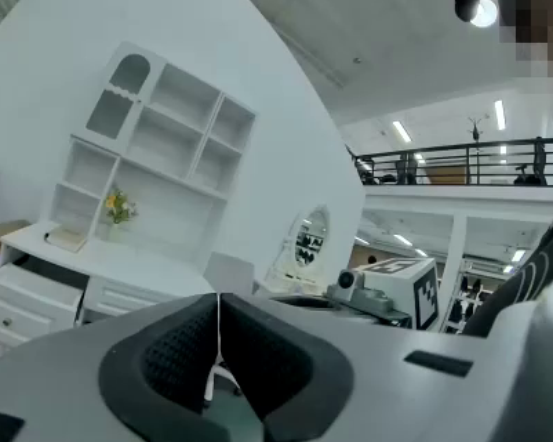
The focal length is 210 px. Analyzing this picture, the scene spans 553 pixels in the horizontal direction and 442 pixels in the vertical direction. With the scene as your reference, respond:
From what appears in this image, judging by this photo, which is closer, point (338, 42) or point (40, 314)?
point (40, 314)

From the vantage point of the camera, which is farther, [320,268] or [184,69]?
[320,268]

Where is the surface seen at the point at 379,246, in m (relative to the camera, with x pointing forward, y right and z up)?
(7.047, 3.461, -0.877)

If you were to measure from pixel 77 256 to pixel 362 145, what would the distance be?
7566 millimetres

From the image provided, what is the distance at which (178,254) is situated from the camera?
55.20 inches

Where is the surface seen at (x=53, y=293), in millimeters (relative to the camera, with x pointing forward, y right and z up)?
(531, -881, -345)

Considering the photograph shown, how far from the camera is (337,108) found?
5.880 m

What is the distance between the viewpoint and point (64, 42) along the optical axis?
0.616 metres

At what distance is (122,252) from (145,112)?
2.861 feet

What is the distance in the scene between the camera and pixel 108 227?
0.993 metres

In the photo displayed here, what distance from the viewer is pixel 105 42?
0.802 meters

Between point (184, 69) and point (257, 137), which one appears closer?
point (184, 69)

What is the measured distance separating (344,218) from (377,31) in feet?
14.916

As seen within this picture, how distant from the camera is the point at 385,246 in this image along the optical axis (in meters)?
7.025

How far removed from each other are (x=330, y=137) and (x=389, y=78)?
174.27 inches

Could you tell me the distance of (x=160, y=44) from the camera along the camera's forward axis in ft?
3.423

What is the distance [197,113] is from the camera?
4.323 ft

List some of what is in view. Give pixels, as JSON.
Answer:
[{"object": "open drawer", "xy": [21, 300]}]
